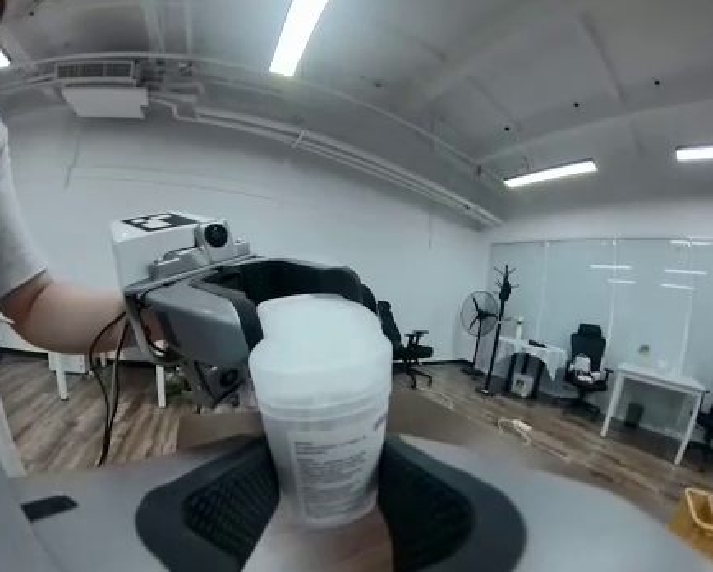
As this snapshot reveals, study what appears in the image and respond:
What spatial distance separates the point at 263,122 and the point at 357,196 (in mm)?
1568

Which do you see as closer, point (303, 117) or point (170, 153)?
point (170, 153)

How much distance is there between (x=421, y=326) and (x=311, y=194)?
2.622 metres

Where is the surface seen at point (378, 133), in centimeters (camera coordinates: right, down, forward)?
(34.6, -215.3, 329.0)

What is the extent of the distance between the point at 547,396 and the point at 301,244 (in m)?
4.049

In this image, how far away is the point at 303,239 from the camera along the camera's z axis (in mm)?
3036

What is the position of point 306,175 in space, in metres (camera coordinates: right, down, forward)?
(-0.620, -1.443, 3.050)

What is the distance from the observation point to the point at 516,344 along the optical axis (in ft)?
9.789

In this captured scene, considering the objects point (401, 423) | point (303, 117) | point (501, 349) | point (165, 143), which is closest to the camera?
point (401, 423)

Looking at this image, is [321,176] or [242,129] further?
[321,176]

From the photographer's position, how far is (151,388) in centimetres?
172.7

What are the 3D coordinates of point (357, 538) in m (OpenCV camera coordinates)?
(0.012, 0.358, 0.251)

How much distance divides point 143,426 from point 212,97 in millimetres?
3321

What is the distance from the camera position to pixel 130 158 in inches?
78.36

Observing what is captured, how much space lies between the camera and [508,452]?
1.582 ft

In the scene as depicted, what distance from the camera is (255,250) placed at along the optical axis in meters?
2.750

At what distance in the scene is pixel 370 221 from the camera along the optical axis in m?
3.518

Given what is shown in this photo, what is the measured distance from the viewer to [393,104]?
308.9cm

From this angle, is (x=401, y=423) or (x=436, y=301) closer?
(x=401, y=423)

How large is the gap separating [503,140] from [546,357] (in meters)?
3.097

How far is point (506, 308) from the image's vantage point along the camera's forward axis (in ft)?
13.225

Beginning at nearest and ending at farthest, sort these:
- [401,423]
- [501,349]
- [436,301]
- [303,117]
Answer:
1. [401,423]
2. [303,117]
3. [501,349]
4. [436,301]

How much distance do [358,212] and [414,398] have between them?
9.766 ft
